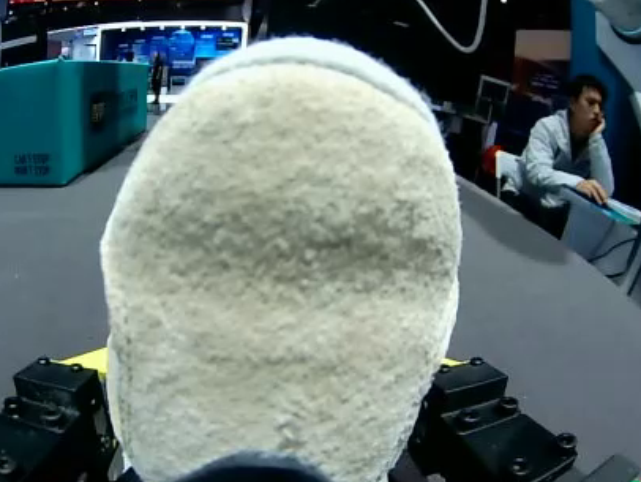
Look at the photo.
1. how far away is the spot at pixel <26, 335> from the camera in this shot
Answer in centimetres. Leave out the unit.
11
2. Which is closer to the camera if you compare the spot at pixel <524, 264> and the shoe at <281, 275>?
shoe at <281, 275>
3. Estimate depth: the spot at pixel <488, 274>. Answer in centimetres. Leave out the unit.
26
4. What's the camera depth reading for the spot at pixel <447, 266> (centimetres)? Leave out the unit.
6
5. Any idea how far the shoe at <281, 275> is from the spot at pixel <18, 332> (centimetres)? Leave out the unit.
16
